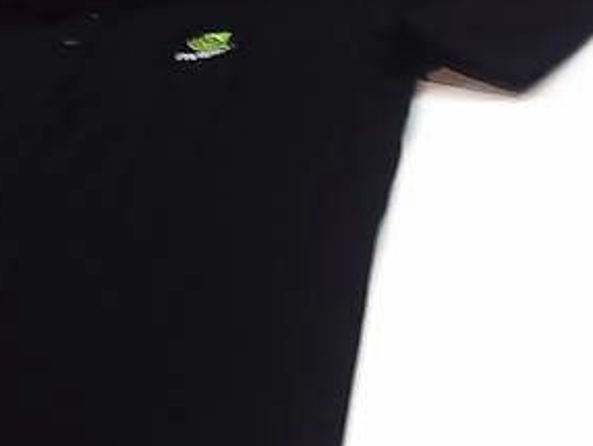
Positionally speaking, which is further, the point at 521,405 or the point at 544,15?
the point at 544,15

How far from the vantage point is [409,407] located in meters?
0.32

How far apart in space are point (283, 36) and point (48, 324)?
26.0cm

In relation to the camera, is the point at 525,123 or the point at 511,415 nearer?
the point at 511,415

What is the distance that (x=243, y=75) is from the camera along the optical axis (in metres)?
0.54

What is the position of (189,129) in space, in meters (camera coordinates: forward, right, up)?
(0.499, -0.057, 0.050)

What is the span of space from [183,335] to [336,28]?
0.27m

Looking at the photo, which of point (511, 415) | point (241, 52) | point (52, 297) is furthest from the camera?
point (241, 52)

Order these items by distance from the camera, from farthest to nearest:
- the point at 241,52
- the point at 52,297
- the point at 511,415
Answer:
1. the point at 241,52
2. the point at 52,297
3. the point at 511,415

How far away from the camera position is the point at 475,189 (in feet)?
1.34

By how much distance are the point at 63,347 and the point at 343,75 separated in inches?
8.78

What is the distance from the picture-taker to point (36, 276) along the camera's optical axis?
420 millimetres

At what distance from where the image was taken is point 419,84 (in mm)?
499

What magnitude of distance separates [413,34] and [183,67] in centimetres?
14.2

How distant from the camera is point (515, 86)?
0.47 metres

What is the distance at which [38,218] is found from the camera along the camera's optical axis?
46.0cm

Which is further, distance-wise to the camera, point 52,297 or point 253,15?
point 253,15

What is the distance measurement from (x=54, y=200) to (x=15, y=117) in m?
0.12

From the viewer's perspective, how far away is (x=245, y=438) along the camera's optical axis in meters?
0.32

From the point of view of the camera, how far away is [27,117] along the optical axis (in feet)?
1.85

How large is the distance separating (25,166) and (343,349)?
0.24 meters

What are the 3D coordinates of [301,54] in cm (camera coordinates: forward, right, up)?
(54.7, 0.3, 9.8)

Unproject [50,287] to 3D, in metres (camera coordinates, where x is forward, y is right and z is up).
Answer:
(0.412, -0.108, -0.028)
